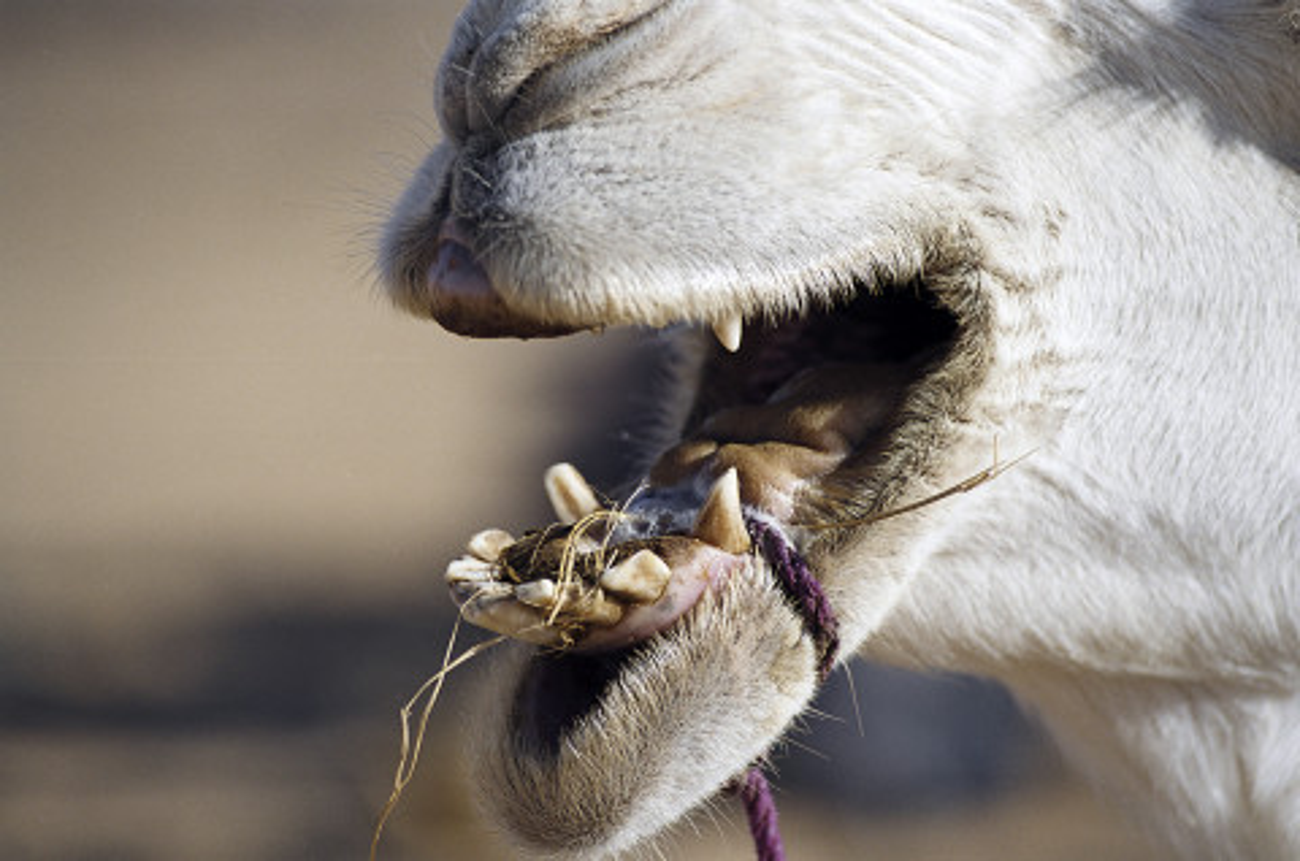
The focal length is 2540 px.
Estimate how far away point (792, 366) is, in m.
1.137
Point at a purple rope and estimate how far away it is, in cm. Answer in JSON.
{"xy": [800, 591], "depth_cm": 101.5}
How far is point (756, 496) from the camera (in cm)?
103.9
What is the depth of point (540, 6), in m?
0.970
